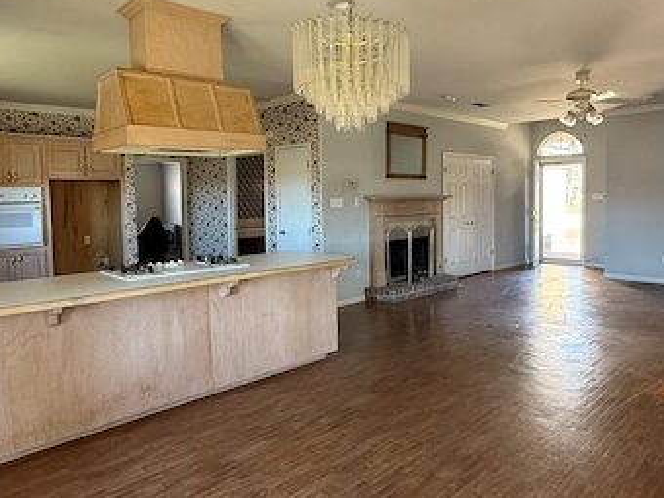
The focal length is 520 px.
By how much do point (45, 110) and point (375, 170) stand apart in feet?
14.9

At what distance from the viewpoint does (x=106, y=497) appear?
265 cm

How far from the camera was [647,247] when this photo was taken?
25.3ft

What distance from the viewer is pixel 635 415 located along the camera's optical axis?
3281 mm

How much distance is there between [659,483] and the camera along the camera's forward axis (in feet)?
8.37

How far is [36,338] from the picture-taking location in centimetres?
307

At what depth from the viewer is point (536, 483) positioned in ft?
8.54

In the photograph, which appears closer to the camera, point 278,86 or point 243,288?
point 243,288

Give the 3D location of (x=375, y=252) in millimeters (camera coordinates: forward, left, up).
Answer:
(7127, -626, -35)

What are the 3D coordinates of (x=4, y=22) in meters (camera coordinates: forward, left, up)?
(3.78, 2.35, 1.64)

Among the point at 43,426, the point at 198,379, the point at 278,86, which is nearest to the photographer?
the point at 43,426

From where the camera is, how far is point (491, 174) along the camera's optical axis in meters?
9.10

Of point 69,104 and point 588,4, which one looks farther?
point 69,104

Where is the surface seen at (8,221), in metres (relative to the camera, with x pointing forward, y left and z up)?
(6.31, 3.78, 0.34)

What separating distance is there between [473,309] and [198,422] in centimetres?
395

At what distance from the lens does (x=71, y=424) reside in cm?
321

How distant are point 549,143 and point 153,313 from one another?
8.74m

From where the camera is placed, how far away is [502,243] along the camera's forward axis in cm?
955

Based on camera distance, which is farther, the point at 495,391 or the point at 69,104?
the point at 69,104

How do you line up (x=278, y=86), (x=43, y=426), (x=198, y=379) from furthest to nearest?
1. (x=278, y=86)
2. (x=198, y=379)
3. (x=43, y=426)

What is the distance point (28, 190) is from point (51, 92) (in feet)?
3.97

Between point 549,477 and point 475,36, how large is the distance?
10.5 ft

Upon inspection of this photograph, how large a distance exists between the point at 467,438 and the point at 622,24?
10.5 ft
